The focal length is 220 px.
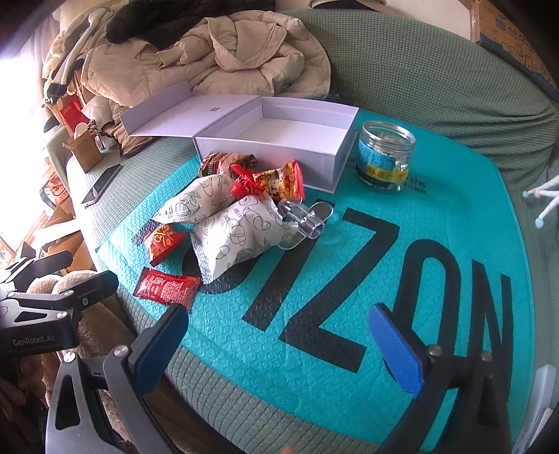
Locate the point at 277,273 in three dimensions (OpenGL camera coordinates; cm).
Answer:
(0.0, -3.0, -20.8)

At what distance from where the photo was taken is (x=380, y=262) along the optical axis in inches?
7.99

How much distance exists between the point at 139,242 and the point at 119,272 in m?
0.049

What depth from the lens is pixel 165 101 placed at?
395 millimetres

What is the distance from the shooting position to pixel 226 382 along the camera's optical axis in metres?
0.150

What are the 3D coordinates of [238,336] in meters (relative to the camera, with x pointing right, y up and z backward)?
(-0.034, -0.082, -0.172)

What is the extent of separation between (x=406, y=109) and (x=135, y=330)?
0.721 metres

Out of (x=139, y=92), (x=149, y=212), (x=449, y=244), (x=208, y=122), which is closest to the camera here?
(x=449, y=244)

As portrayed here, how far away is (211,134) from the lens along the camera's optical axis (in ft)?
1.049

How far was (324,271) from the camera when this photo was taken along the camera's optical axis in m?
0.204

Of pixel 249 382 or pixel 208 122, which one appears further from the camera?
pixel 208 122

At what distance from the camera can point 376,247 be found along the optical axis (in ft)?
0.702

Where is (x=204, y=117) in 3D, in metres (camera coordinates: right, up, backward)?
(-0.136, 0.231, -0.333)

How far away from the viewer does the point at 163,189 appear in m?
0.307

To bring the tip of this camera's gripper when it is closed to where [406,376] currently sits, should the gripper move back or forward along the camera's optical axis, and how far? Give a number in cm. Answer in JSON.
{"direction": "back", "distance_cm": 7.0}

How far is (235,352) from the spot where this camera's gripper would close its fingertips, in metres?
0.076

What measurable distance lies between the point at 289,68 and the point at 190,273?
526 millimetres

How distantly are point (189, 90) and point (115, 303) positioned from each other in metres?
0.547

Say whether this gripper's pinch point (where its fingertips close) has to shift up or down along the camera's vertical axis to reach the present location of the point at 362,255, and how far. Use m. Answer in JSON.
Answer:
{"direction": "up", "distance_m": 0.023}

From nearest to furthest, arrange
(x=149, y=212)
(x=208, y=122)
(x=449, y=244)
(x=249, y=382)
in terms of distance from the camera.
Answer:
(x=249, y=382)
(x=449, y=244)
(x=149, y=212)
(x=208, y=122)

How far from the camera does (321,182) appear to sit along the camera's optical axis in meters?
0.262

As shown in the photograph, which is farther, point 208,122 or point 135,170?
point 135,170

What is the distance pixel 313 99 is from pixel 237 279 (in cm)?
50.2

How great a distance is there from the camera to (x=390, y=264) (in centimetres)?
20.1

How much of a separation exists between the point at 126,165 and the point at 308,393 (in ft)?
1.917

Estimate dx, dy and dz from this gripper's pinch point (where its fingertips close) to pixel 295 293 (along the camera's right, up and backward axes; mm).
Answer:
(16, -11, -64)

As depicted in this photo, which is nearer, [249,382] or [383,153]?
[249,382]
